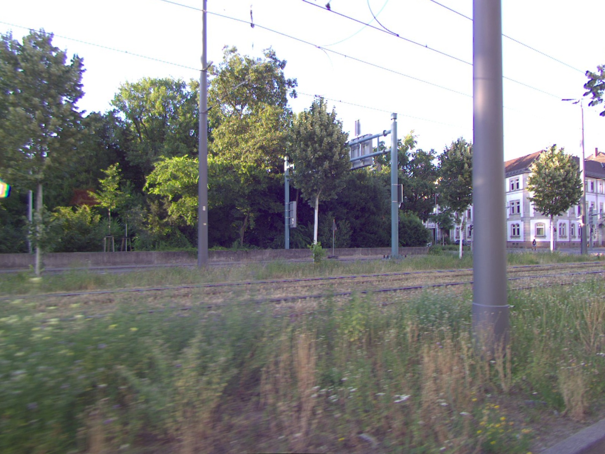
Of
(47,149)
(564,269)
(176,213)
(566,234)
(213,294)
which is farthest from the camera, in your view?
(566,234)

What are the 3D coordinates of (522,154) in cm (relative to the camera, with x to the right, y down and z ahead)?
(3988, -1254, 6902)

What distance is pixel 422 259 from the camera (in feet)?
54.7

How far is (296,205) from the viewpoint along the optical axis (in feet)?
115

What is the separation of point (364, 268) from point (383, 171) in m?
40.1

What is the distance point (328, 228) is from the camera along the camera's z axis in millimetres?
31734

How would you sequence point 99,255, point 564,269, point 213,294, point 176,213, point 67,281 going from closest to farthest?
point 213,294 → point 67,281 → point 564,269 → point 99,255 → point 176,213

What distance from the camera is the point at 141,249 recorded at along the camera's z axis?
22.4m

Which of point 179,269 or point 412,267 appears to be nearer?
point 179,269

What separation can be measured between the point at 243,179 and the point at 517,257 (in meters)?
17.8

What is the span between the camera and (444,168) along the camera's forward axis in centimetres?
2150

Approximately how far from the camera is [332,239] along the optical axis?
3068 centimetres

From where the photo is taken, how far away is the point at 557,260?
20.4m

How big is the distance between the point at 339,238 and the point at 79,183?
24.1m

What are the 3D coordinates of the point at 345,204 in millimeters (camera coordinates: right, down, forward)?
(3999, -2025, 34680)

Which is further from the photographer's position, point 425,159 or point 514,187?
point 514,187

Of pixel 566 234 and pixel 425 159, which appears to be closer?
pixel 425 159

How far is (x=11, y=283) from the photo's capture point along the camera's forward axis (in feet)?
31.9

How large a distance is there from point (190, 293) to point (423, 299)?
5.15m

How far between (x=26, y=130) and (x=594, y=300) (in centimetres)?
1363

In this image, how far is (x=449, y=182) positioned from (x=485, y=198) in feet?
63.4

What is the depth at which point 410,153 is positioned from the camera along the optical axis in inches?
2462

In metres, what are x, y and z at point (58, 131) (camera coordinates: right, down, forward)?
(-7.27, -2.72, 10.86)
